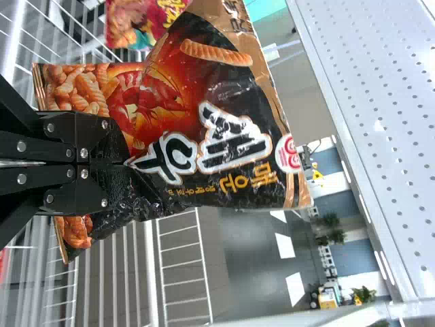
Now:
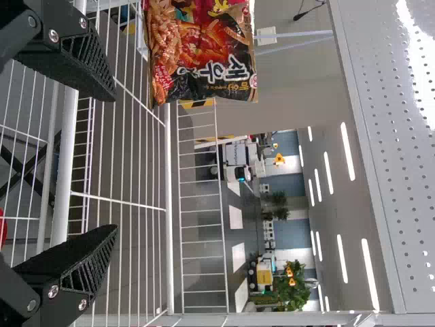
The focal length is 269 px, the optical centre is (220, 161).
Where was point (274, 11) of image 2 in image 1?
[275, 29]
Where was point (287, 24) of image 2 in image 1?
[289, 38]
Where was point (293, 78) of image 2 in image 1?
[304, 87]
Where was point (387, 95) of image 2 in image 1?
[353, 57]
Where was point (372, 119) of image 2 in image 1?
[341, 85]
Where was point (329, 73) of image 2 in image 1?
hidden
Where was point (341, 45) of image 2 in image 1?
[298, 23]
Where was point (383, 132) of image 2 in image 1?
[354, 96]
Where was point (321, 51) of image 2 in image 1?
hidden
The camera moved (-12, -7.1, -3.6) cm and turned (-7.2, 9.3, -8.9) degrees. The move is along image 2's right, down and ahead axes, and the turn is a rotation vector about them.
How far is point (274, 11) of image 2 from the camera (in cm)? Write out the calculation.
In image 1: (275, 29)
Lens distortion: small
Without the rotation = (275, 29) rotated by (7.2, -9.3, 8.9) degrees = (256, -4)
Disparity in x = 256 - 274 = -18 px
Pixels from centre = 256 - 220 = 36 px
Depth = (focal length * move right - pixels from centre * move ahead) / disparity = (269 * (-12) - 36 * (-3.6)) / (-18) = (-3228 - (-129.6)) / (-18) = -3098.4 / (-18) = 172.1 cm
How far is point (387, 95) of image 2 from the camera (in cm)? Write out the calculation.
In image 1: (353, 57)
Lens distortion: small
Without the rotation = (353, 57) rotated by (7.2, -9.3, 8.9) degrees = (324, 44)
Disparity in x = 324 - 387 = -63 px
Pixels from centre = 324 - 220 = 104 px
Depth = (focal length * move right - pixels from centre * move ahead) / disparity = (269 * (-12) - 104 * (-3.6)) / (-63) = (-3228 - (-374.4)) / (-63) = -2853.6 / (-63) = 45.3 cm
